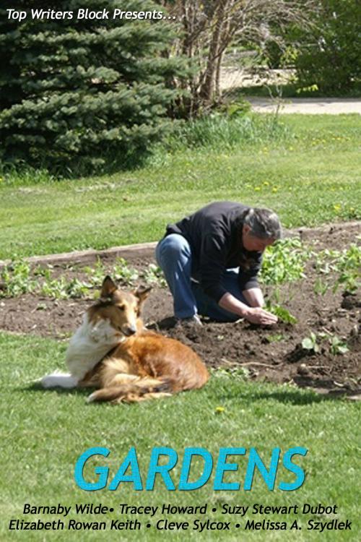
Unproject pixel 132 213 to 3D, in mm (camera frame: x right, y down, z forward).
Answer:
(-573, -685, 25861)

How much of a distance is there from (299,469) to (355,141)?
26941mm

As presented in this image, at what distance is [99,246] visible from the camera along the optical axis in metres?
22.3

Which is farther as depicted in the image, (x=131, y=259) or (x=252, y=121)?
(x=252, y=121)

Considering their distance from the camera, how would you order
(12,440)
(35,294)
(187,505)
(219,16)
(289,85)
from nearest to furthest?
(187,505), (12,440), (35,294), (219,16), (289,85)

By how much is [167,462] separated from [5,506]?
3.84ft

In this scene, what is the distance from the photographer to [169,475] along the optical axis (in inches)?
429

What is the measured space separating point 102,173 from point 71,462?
68.4ft

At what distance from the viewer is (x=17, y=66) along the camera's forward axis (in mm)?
31068

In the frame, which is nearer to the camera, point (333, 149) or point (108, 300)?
point (108, 300)

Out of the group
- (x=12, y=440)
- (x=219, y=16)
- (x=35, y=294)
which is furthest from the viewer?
(x=219, y=16)

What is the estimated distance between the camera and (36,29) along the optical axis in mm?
31010

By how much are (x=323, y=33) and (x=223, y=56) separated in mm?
16679

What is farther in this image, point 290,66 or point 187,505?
point 290,66

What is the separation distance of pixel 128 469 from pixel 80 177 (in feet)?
68.5

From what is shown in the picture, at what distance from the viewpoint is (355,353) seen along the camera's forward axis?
14.7 meters

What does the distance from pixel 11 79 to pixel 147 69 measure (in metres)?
2.77

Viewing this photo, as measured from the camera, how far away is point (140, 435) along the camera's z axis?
39.2 feet

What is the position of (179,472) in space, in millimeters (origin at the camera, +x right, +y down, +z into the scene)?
(-5, 1016, 10956)

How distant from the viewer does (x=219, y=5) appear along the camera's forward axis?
3616 cm

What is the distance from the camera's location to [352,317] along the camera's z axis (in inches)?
655

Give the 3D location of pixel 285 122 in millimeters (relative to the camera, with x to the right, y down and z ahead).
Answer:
(2020, -2853, 41684)

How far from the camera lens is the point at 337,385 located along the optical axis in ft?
45.1
